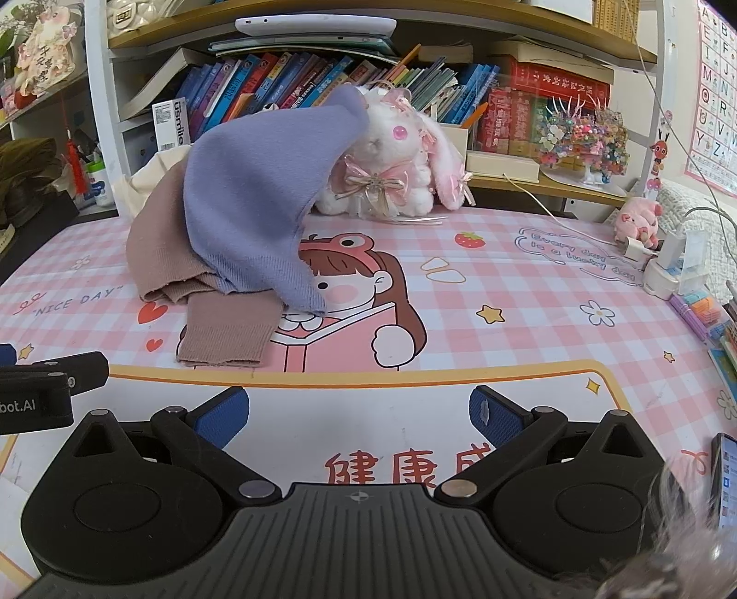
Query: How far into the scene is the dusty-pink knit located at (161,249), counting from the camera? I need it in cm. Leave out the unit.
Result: 30.0
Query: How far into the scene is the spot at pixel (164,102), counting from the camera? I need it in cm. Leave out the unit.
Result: 41.1
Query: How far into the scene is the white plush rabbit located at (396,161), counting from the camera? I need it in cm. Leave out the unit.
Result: 39.3
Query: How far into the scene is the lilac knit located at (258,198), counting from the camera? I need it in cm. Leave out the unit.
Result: 29.5
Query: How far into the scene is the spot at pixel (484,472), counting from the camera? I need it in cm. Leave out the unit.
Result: 6.0
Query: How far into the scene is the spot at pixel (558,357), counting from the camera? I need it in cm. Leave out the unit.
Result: 24.5
